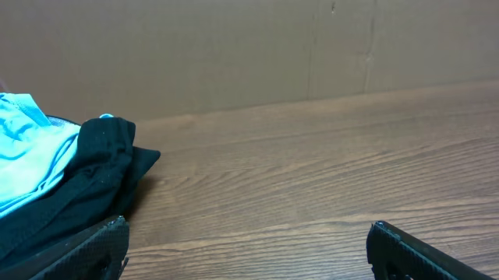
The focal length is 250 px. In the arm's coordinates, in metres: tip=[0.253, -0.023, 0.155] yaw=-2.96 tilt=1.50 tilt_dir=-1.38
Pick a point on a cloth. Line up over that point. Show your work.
Cloth: at (37, 142)
Spot straight below the gripper: below the picture
Offset right in the picture ≈ -0.250 m
Offset up in the picture ≈ 0.181 m
Picture right, in the arm's axes = (cos(yaw), sin(yaw)) = (cos(-2.96), sin(-2.96)) = (-0.984, -0.181)
Picture up, in the arm's axes = (-sin(yaw), cos(yaw)) = (0.181, -0.984)
Move = offset right · picture right + offset up · picture up = -0.250 · (-0.984, -0.181) + 0.181 · (0.181, -0.984) = (0.279, -0.133) m
Goal = tip + move = (0.253, -0.023) + (0.279, -0.133) = (0.532, -0.156) m
Length of the move = √(0.279² + (-0.133)²) = 0.309 m
Lined up already (within 0.02 m)? 0.309 ≥ 0.02, so no
